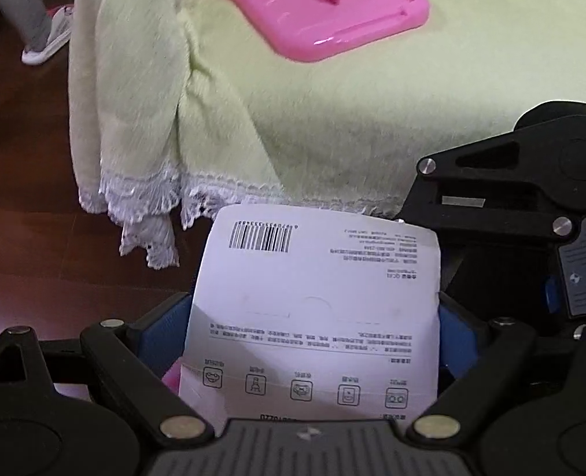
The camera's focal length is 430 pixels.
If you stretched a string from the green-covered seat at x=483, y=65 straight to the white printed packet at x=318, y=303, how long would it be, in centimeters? Approximately 36.0 centimeters.
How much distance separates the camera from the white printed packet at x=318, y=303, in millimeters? Approximately 129 millimeters.
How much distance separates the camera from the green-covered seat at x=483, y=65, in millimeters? Approximately 376 millimeters.
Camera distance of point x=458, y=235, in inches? Approximately 5.8 inches.
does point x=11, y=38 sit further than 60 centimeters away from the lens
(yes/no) Yes.
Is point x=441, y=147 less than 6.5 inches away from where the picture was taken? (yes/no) No.
